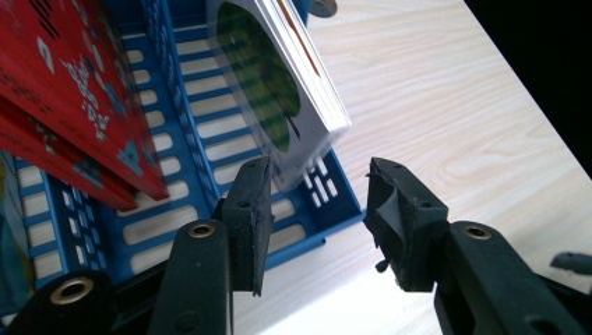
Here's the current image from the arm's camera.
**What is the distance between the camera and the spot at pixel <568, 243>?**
0.350 m

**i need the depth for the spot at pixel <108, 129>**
0.147 m

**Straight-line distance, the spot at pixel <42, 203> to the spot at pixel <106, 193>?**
0.087 m

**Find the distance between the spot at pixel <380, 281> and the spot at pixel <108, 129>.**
0.249 m

